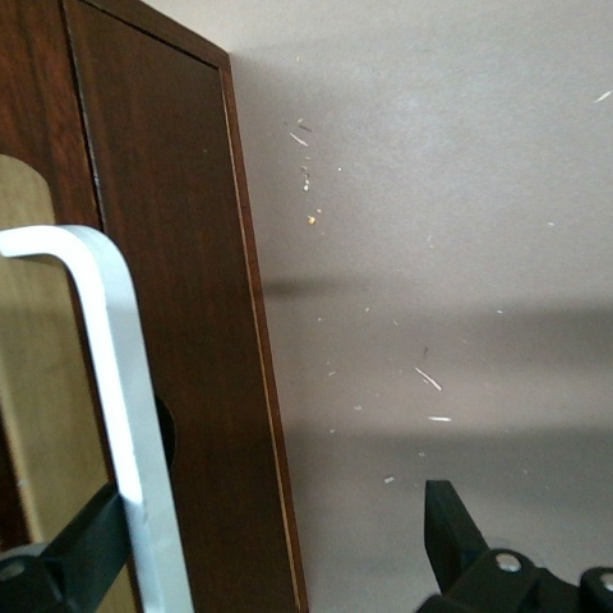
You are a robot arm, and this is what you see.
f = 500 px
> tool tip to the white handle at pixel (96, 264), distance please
~3.7 in
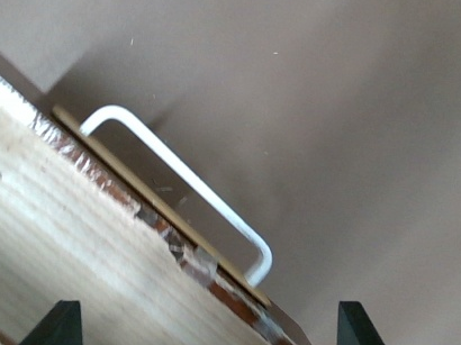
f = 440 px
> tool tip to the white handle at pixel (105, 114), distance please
~12.1 in
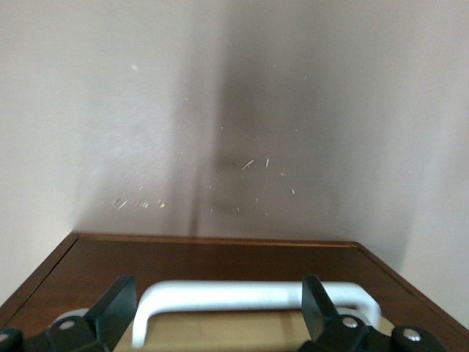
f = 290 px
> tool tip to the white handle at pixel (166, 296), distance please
~1.4 in
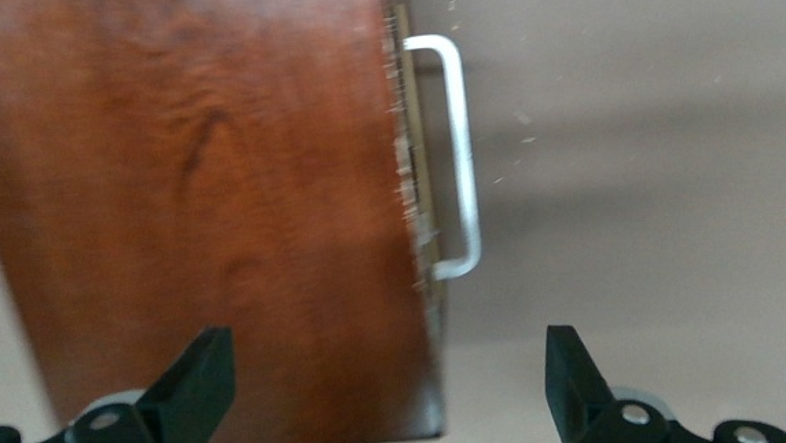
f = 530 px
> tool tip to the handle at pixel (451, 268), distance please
~8.2 in
